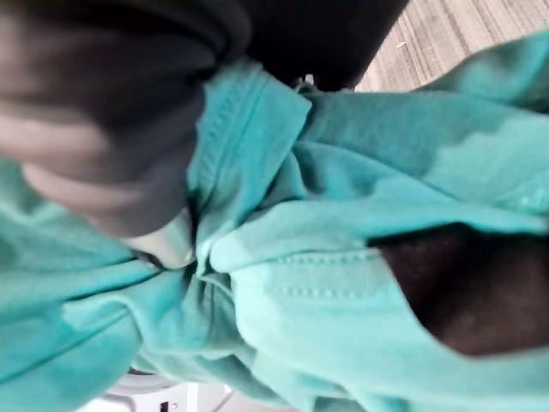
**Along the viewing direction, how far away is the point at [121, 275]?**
3.5 in

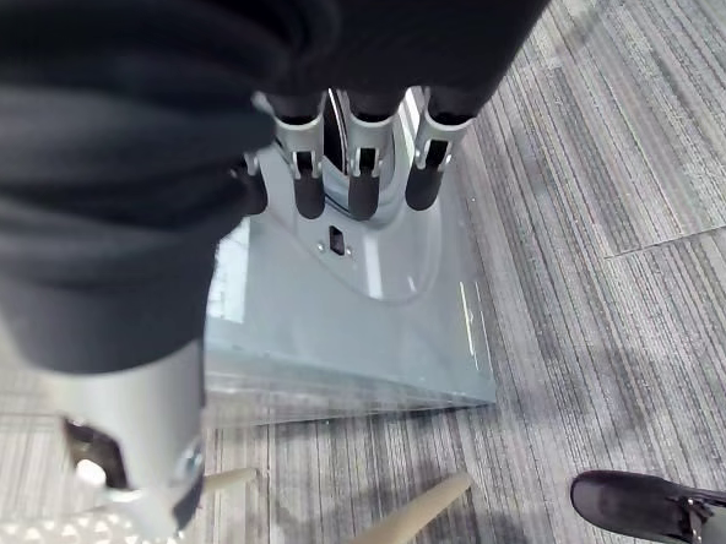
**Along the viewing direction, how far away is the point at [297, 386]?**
7.9 in

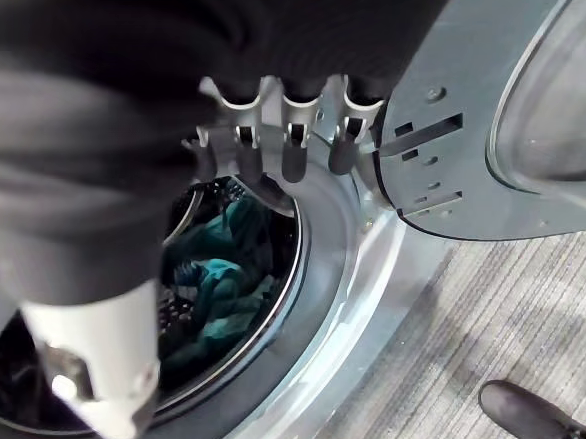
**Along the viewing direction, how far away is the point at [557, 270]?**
19.0 in

